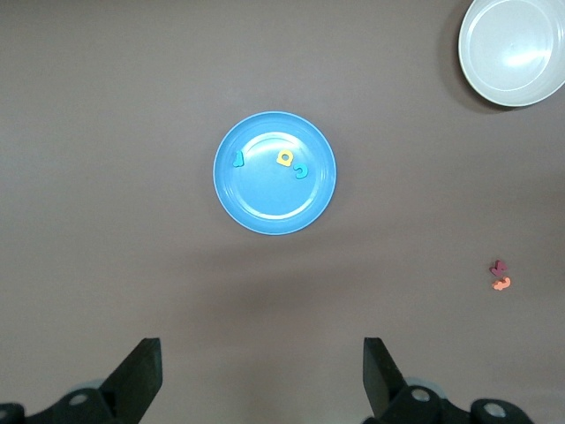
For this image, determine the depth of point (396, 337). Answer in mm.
approximately 628 millimeters
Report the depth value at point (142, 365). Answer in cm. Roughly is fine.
approximately 13 centimeters
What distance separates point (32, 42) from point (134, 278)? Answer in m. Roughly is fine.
approximately 0.41 meters
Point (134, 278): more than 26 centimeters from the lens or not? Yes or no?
yes
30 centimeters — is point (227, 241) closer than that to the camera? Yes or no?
no
